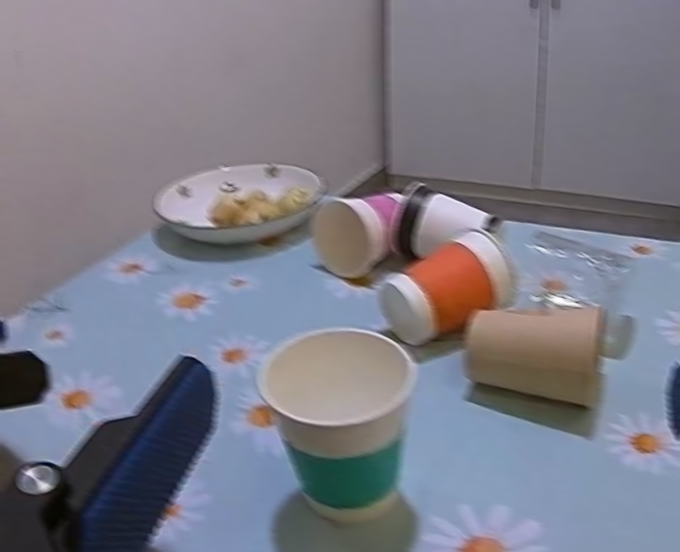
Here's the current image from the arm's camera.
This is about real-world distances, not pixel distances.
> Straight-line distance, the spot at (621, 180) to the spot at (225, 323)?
About 1.47 metres.
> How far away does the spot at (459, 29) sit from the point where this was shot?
About 1.56 metres.
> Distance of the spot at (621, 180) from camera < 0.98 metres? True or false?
False.
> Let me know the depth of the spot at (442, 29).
About 1.59 metres.
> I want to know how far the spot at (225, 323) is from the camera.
About 0.48 metres.
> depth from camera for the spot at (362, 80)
About 1.67 metres.
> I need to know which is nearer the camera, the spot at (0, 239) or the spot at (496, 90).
The spot at (0, 239).
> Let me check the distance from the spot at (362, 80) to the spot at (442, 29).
About 0.29 metres.
